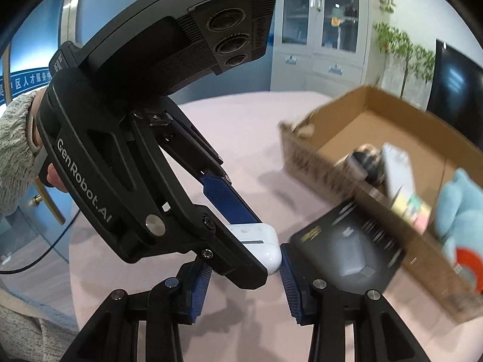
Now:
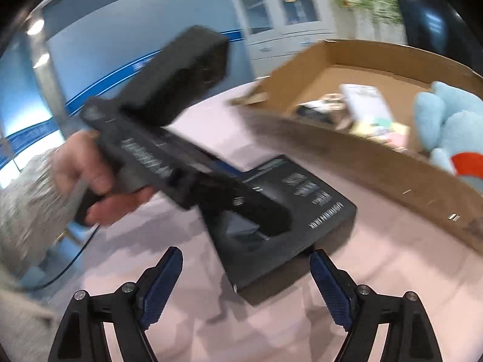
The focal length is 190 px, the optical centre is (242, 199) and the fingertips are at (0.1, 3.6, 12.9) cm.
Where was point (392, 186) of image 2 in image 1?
[404, 256]
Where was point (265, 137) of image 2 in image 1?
[302, 172]
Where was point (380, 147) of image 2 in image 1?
[409, 228]
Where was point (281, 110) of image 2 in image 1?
[320, 145]
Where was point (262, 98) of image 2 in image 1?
[310, 131]
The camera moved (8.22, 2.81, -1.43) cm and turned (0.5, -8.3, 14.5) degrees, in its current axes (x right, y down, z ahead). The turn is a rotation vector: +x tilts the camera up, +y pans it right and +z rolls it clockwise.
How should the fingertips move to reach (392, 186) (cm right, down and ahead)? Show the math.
Same point in image 1: (404, 256)
Lens distortion: too large to triangulate
Depth ≈ 13.8 cm
Right of the camera ≈ 14.2 cm
Down from the camera ≈ -1.2 cm
From the fingertips = (right, down, depth) - fingertips = (14.2, -1.2, 13.8) - (0.1, 3.6, 12.9) = (14.1, -4.8, 0.9) cm
Between the fingers? no
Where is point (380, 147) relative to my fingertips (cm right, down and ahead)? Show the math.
Same point in image 1: (409, 228)
Lens distortion: too large to triangulate
Depth ≈ 11.3 cm
Right of the camera ≈ 10.6 cm
Down from the camera ≈ -4.0 cm
From the fingertips = (right, down, depth) - fingertips = (10.6, -4.0, 11.3) - (0.1, 3.6, 12.9) = (10.5, -7.6, -1.6) cm
Between the fingers? no
